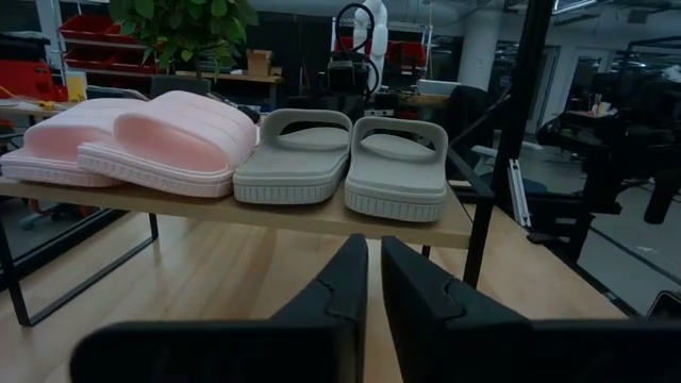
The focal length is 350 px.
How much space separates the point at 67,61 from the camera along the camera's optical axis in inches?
185.37

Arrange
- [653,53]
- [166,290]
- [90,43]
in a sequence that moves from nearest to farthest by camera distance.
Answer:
1. [166,290]
2. [653,53]
3. [90,43]

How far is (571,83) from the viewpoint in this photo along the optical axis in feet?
14.30

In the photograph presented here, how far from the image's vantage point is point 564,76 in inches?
171.21

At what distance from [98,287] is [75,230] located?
0.494ft

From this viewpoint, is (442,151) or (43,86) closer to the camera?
(442,151)

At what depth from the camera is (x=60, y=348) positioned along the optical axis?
1.019 feet

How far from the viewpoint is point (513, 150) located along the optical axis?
73.8 cm

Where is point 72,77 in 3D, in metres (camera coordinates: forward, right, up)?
(2.329, -1.846, 0.804)

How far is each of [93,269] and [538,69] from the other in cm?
82.5

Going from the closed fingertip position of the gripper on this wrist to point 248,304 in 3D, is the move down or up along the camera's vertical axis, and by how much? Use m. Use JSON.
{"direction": "down", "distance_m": 0.105}

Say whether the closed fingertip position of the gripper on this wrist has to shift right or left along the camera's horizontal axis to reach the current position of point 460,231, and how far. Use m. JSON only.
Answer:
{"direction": "right", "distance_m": 0.077}

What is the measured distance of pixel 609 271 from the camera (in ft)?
7.78

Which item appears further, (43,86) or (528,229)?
(43,86)

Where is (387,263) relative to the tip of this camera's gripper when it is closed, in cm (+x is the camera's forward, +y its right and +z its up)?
(-1.9, 0.2, 0.1)

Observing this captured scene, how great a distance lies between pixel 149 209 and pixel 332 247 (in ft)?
1.01

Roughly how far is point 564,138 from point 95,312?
879mm

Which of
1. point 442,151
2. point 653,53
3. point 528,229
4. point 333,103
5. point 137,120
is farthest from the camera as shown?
point 653,53

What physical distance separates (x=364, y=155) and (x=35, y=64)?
3068 millimetres

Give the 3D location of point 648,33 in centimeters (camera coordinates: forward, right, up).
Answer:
(403.0, 361.0, 190.2)

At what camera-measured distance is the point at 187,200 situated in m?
0.27

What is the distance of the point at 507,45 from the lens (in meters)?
4.47

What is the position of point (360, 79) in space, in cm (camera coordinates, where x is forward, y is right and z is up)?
(59.0, 3.0, 19.8)

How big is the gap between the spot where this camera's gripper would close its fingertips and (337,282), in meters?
0.04

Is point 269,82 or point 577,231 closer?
point 577,231

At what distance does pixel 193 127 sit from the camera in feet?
0.90

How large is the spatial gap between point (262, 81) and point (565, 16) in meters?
3.94
